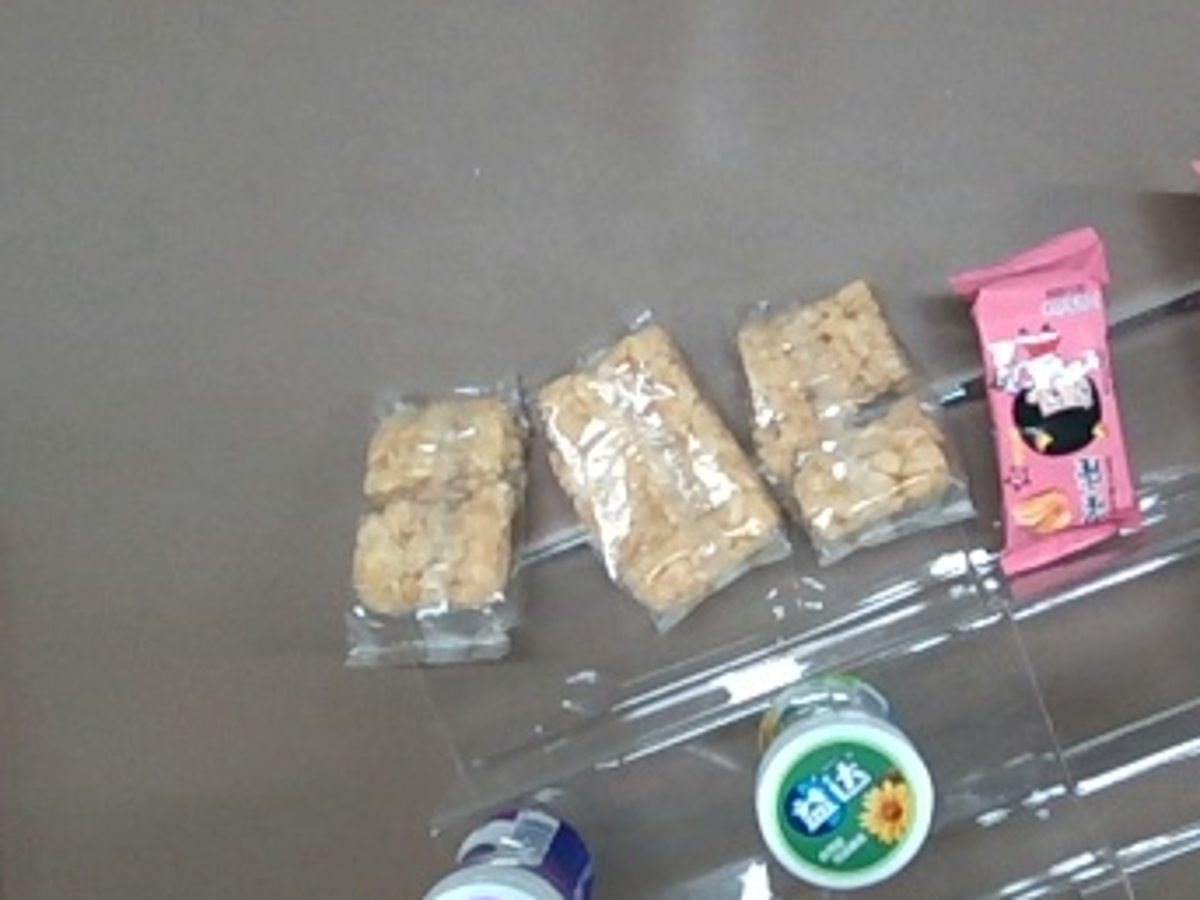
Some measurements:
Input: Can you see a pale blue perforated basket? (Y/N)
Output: N.
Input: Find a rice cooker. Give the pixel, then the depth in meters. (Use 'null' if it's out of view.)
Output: null
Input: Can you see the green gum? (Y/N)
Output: Y.
